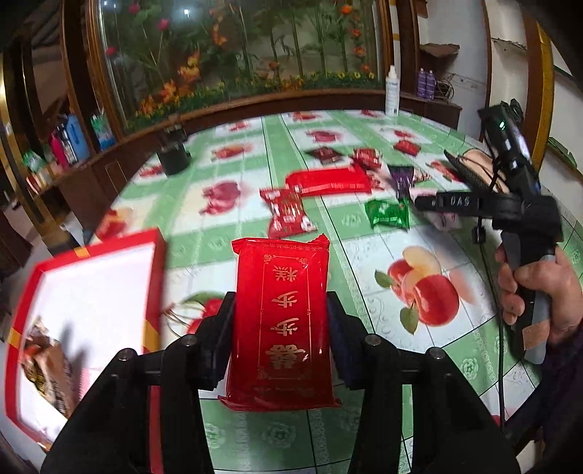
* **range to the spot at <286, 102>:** 44.5 inches.
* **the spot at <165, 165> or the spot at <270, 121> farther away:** The spot at <270, 121>.
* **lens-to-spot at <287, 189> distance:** 10.4 inches.
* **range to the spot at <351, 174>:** 11.4 inches.
